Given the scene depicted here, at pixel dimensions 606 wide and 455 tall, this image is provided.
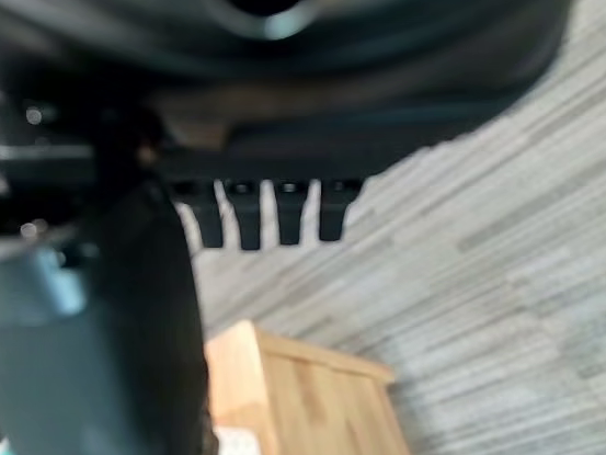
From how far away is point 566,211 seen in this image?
2.069ft

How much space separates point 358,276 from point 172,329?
31.02 inches

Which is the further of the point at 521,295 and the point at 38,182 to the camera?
the point at 521,295

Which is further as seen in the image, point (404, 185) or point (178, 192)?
point (404, 185)

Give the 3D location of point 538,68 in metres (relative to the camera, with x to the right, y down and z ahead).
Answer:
(0.042, -0.028, 0.064)

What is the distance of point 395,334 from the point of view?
2.395ft

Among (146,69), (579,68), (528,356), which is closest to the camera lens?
(146,69)

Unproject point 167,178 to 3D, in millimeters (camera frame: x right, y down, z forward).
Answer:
(-32, -12, 78)

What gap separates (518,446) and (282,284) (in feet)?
2.119

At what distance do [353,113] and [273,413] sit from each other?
369mm

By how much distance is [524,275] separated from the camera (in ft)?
2.065

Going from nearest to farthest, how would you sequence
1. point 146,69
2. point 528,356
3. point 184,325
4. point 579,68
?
point 146,69 < point 184,325 < point 528,356 < point 579,68

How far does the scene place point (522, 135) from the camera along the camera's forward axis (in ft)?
2.401

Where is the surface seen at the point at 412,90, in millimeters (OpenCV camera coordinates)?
(19, -23, 59)

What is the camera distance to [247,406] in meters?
0.358

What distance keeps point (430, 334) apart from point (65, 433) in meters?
0.717

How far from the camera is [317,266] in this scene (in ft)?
3.069

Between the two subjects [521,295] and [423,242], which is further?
[423,242]

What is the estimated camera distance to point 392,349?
2.362 feet

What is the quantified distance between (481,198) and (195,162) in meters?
0.772

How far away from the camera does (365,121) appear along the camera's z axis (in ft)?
0.212

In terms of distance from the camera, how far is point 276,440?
0.333 meters
